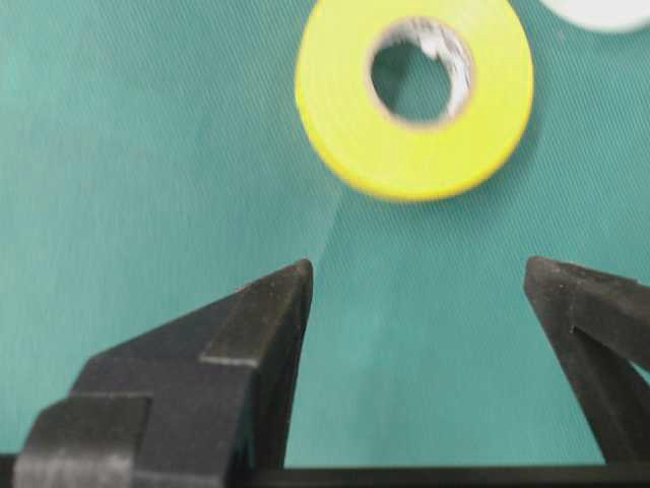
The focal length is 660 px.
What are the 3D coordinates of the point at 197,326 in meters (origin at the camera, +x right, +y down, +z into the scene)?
(-0.019, 0.011, 0.102)

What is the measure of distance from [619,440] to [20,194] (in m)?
0.179

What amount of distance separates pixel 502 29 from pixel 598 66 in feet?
0.158

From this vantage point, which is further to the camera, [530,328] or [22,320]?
[530,328]

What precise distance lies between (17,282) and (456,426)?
15.0cm

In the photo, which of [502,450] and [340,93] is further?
[502,450]

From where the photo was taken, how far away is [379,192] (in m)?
0.208

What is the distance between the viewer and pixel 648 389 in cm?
12.8

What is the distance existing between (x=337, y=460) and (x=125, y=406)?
15.3cm

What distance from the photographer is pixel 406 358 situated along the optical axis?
0.729 ft

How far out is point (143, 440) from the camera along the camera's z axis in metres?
0.071

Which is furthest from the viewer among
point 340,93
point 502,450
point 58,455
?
point 502,450

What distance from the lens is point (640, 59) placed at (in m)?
0.237

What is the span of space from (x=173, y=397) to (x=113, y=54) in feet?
0.534

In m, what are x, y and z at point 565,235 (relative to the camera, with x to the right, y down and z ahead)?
(0.085, -0.006, 0.231)

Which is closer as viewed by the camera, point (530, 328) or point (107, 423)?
point (107, 423)

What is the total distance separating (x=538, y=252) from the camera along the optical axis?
23.0 centimetres

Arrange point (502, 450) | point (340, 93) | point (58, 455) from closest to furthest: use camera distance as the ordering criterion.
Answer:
point (58, 455)
point (340, 93)
point (502, 450)

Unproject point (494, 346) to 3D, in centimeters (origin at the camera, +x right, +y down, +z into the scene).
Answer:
(5.9, 3.2, 22.7)

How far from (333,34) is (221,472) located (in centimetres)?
16.3

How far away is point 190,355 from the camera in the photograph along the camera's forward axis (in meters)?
0.089

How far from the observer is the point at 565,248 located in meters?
0.231

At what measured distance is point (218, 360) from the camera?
0.088 m
